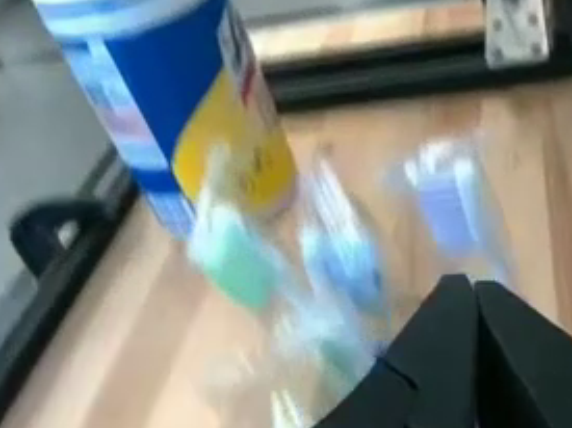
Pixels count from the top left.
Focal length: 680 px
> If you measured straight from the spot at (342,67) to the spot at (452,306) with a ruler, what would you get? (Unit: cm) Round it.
~48 cm
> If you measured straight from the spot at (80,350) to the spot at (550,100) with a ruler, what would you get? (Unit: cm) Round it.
~34 cm
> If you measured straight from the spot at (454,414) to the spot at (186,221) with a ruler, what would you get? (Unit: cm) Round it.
~40 cm
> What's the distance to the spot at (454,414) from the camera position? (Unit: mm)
~63 mm
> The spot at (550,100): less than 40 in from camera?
yes
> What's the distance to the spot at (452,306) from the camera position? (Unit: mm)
~91 mm
